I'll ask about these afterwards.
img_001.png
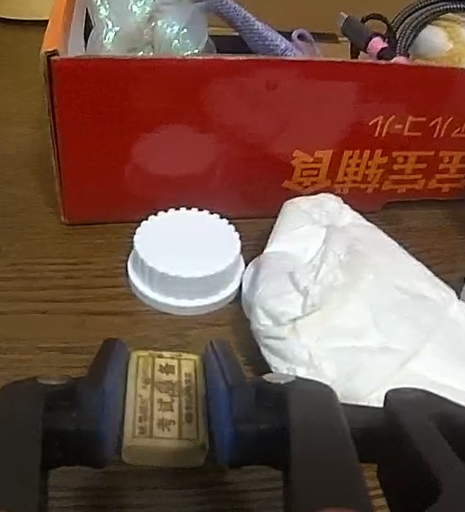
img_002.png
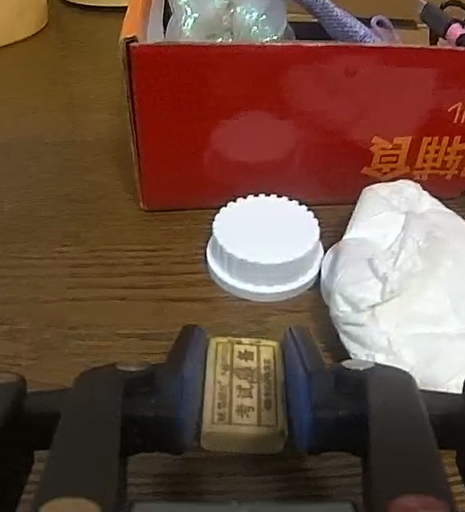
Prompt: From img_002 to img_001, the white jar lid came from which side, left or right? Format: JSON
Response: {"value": "right"}

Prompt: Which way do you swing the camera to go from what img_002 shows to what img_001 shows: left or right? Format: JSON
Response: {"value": "right"}

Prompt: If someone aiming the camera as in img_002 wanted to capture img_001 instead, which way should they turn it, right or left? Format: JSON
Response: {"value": "right"}

